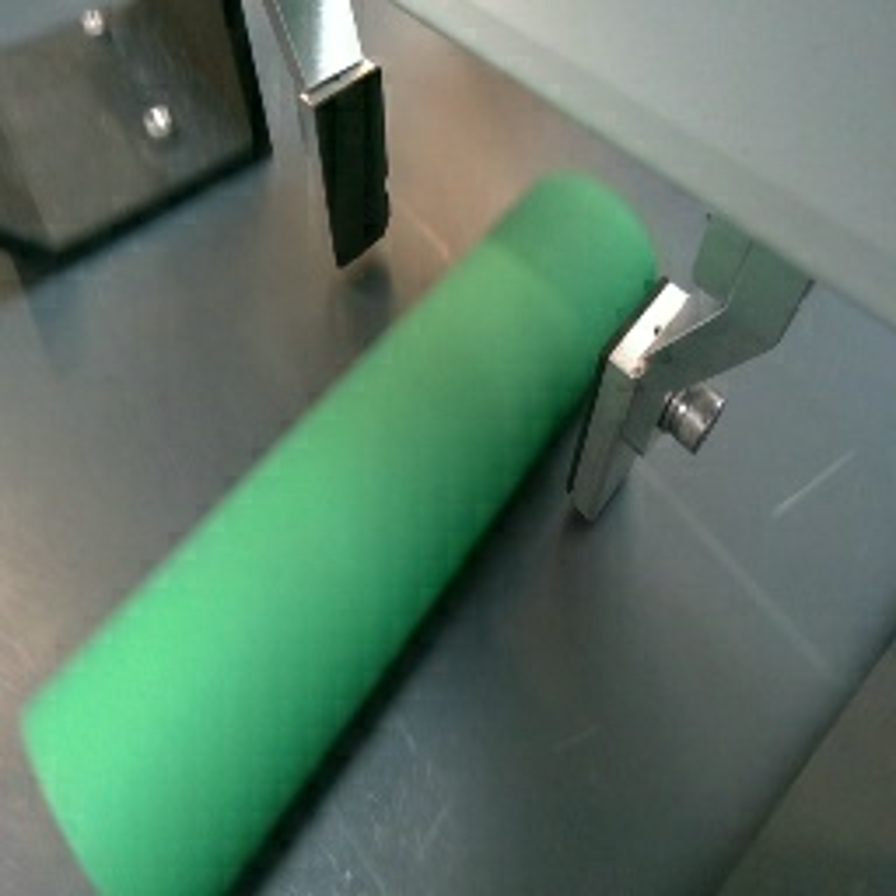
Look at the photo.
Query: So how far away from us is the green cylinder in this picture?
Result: 8.5 cm or so.
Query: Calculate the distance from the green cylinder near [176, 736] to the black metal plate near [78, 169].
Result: I'd say 17.3 cm.
